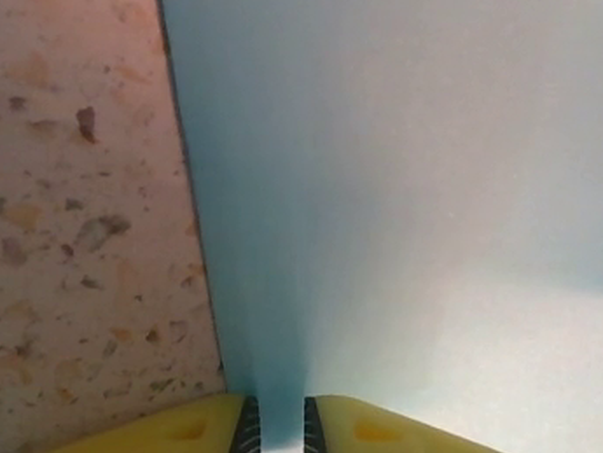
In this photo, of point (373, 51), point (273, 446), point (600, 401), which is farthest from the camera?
point (600, 401)

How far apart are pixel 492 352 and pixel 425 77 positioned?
0.046 metres

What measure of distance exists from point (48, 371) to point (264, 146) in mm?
35

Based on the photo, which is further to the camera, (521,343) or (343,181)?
(521,343)

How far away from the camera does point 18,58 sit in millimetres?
61

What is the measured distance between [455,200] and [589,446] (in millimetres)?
62

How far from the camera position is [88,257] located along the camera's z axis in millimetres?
73

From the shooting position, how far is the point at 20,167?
65 millimetres

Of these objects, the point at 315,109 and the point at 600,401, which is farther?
the point at 600,401

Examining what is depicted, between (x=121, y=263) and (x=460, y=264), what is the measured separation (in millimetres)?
48

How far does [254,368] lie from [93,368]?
0.022 m

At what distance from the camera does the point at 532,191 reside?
0.318ft

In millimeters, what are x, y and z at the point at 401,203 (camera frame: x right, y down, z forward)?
(13, -3, 89)

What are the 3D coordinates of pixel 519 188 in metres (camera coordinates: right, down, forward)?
(0.030, -0.005, 0.096)

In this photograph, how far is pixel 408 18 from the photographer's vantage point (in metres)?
0.078

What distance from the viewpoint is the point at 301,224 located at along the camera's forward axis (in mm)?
84

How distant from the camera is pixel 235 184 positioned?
0.079m

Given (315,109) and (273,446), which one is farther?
(273,446)

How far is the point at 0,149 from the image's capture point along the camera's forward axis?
0.063 m

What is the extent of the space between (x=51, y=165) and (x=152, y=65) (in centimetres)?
1.4

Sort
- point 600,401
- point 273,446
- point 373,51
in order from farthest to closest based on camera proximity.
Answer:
point 600,401 > point 273,446 > point 373,51

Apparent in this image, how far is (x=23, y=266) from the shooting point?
0.069m

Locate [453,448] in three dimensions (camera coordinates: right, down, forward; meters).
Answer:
(0.016, 0.024, 0.075)
